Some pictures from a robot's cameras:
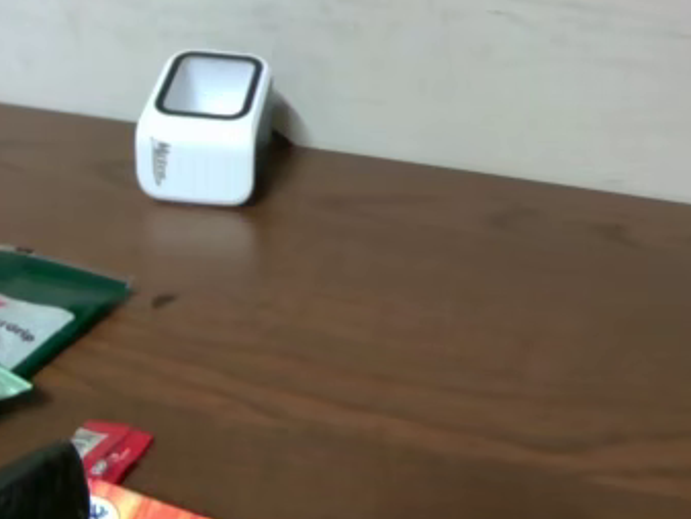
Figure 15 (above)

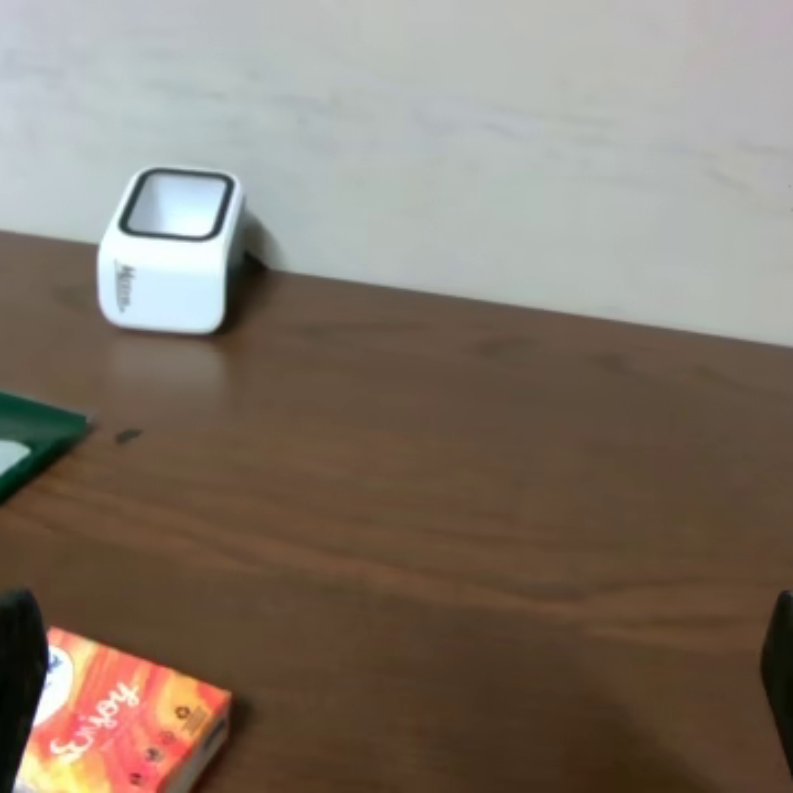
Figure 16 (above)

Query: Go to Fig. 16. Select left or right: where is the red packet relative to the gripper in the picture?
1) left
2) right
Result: 1
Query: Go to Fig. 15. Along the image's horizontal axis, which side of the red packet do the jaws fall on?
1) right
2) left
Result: 1
